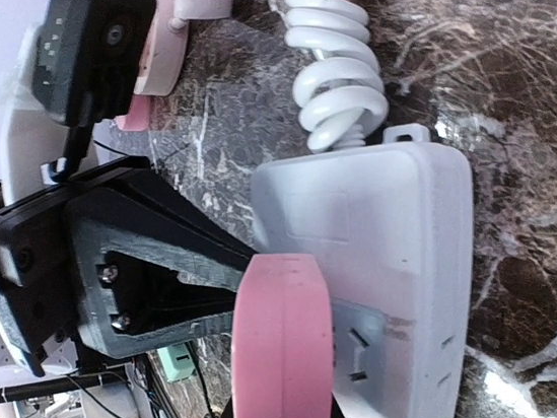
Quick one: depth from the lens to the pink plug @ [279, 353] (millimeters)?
59
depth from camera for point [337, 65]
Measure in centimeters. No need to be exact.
10
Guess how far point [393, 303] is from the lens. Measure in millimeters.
84
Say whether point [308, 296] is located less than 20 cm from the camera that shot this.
Yep.
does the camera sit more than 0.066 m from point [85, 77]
Yep.
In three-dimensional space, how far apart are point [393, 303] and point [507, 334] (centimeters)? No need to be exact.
4
